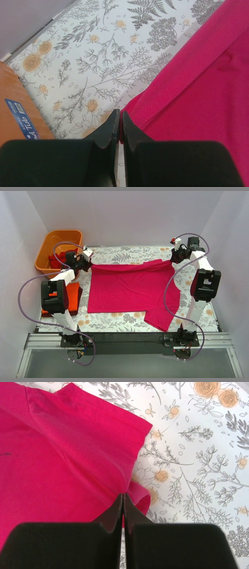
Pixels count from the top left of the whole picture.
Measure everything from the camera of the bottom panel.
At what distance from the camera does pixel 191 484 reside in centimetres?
24.8

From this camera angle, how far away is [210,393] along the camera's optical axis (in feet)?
0.797

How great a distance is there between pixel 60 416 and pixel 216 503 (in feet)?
0.947

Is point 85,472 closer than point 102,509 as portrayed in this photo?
Yes

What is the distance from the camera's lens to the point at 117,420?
24.6 cm

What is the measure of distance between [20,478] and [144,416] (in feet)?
0.753

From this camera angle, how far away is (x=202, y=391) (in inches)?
9.58

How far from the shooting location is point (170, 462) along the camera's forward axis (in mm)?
248

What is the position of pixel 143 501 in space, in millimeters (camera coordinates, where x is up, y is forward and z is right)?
(-37, 235, 29)

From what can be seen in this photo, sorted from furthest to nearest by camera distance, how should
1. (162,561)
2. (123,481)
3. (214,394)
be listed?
(214,394) > (123,481) > (162,561)

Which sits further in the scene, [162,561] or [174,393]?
[174,393]

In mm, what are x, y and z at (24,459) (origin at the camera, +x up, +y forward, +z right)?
(30, 253, -168)

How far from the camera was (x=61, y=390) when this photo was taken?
0.245 meters

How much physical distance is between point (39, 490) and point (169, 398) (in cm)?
26.1

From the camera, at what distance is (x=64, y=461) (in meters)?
0.249

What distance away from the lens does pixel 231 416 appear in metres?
0.243

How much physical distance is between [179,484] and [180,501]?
2.8cm
